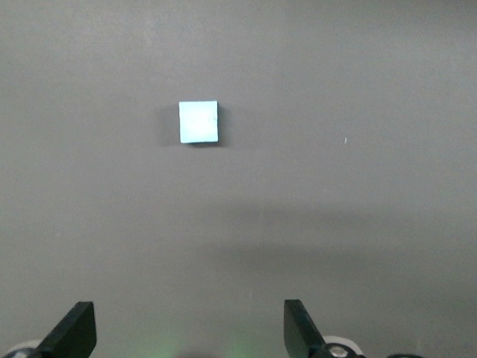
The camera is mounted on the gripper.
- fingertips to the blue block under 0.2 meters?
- no
